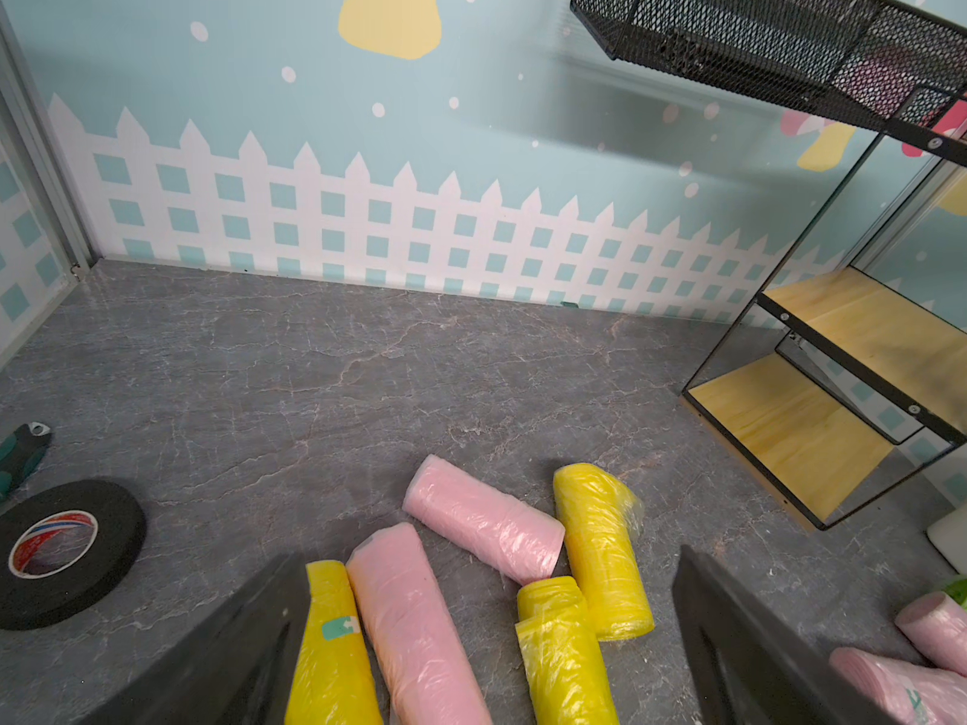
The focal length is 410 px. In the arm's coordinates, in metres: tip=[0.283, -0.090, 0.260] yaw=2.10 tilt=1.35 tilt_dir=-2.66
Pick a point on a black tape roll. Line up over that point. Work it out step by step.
Black tape roll: at (49, 556)
Where the gripper would land: below the picture
Gap right in the picture ≈ -0.253 m
Gap up in the picture ≈ 0.088 m
Picture right, in the arm's axes = (cos(yaw), sin(yaw)) = (cos(2.10), sin(2.10)) = (-0.505, 0.863)
Picture up, in the arm's axes = (-sin(yaw), cos(yaw)) = (-0.863, -0.505)
Move = gap right × picture right + gap up × picture up = -0.253 × (-0.505, 0.863) + 0.088 × (-0.863, -0.505) = (0.052, -0.263) m
Goal = tip + move = (0.283, -0.090) + (0.052, -0.263) = (0.335, -0.353) m
Length of the move = √(0.052² + (-0.263)²) = 0.268 m
Lined up before the move (within 0.02 m)? 0.268 ≥ 0.02, so no
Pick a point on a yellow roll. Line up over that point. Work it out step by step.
Yellow roll: at (332, 647)
Where the gripper would land: below the picture
Gap right in the picture ≈ -0.051 m
Gap up in the picture ≈ 0.042 m
Picture right, in the arm's axes = (cos(yaw), sin(yaw)) = (cos(2.10), sin(2.10)) = (-0.505, 0.863)
Picture up, in the arm's axes = (-sin(yaw), cos(yaw)) = (-0.863, -0.505)
Move = gap right × picture right + gap up × picture up = -0.051 × (-0.505, 0.863) + 0.042 × (-0.863, -0.505) = (-0.010, -0.065) m
Goal = tip + move = (0.283, -0.090) + (-0.010, -0.065) = (0.273, -0.155) m
Length of the move = √((-0.010)² + (-0.065)²) = 0.066 m
Lined up before the move (within 0.02 m)? 0.066 ≥ 0.02, so no
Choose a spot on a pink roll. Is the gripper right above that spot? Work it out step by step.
Pink roll: at (413, 627)
Where the gripper would land: below the picture
Gap right in the picture ≈ -0.003 m
Gap up in the picture ≈ 0.055 m
Picture right, in the arm's axes = (cos(yaw), sin(yaw)) = (cos(2.10), sin(2.10)) = (-0.505, 0.863)
Picture up, in the arm's axes = (-sin(yaw), cos(yaw)) = (-0.863, -0.505)
Move = gap right × picture right + gap up × picture up = -0.003 × (-0.505, 0.863) + 0.055 × (-0.863, -0.505) = (-0.046, -0.030) m
Goal = tip + move = (0.283, -0.090) + (-0.046, -0.030) = (0.237, -0.120) m
Length of the move = √((-0.046)² + (-0.030)²) = 0.055 m
Lined up (within 0.02 m)? 0.055 ≥ 0.02, so no
